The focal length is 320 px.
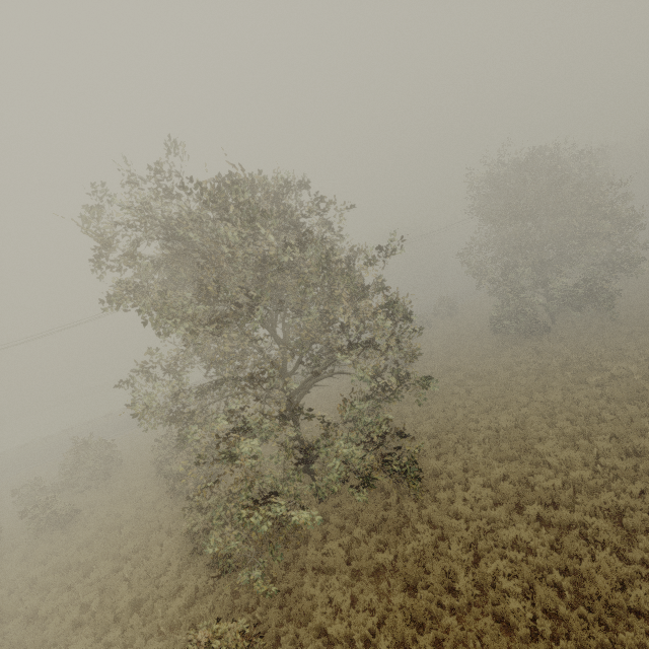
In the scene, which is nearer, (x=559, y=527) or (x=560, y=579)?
(x=560, y=579)

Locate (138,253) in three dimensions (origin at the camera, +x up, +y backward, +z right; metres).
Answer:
(2.11, -9.59, -5.50)

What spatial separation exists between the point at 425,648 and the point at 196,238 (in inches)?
469

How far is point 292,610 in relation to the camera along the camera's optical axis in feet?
31.4

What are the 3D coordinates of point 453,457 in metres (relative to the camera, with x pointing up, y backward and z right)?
(-5.84, -14.20, 5.66)

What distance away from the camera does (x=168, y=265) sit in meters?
11.1

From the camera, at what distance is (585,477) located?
11.4 metres

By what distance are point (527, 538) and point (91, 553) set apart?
18.1 meters

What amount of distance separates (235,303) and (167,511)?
46.3ft

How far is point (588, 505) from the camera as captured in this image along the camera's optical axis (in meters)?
10.2

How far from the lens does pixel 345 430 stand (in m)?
19.6

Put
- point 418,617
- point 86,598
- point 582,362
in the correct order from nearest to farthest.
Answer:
point 418,617, point 86,598, point 582,362

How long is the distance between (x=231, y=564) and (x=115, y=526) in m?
10.2

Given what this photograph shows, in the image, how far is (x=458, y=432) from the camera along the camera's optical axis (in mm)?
16156

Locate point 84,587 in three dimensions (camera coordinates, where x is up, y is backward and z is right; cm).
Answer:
(-1081, -1334, -986)

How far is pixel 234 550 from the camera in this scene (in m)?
10.5

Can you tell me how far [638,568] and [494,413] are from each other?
351 inches

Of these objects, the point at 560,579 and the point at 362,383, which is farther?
the point at 362,383

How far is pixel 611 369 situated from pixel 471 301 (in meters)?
30.1

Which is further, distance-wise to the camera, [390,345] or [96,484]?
[96,484]

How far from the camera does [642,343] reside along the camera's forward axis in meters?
20.5

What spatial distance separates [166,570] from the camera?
13125 mm

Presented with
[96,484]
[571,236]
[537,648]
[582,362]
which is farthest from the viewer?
[571,236]
